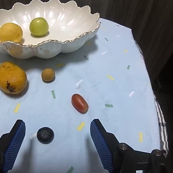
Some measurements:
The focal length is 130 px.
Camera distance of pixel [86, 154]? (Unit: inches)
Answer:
5.6 in.
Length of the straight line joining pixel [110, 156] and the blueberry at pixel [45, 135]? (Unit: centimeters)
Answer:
9.6 cm.
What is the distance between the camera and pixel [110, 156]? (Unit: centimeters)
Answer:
7.3 cm.
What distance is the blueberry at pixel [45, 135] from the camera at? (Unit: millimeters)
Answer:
140 mm.
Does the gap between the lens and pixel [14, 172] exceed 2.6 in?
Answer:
Yep.
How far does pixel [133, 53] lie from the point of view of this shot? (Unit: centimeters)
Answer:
29.6 cm.
